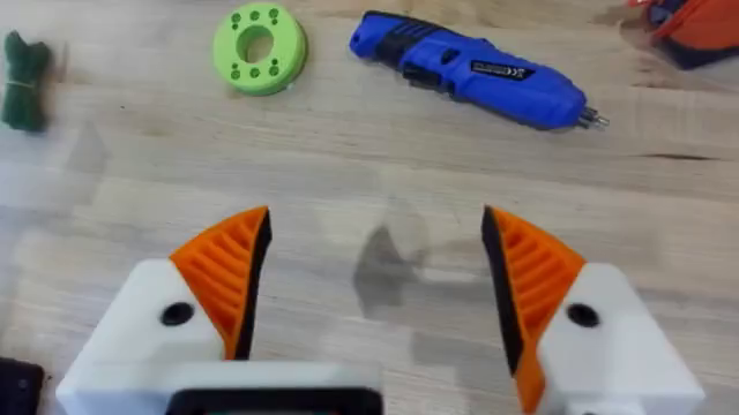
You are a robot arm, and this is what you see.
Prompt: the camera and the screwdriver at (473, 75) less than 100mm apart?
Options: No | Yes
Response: No

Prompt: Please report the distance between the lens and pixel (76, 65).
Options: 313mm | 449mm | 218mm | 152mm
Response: 449mm

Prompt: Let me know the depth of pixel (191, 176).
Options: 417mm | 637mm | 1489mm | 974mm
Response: 417mm

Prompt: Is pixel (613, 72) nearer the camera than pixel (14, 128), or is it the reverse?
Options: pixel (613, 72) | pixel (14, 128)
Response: pixel (613, 72)

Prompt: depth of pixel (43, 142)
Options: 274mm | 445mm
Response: 445mm

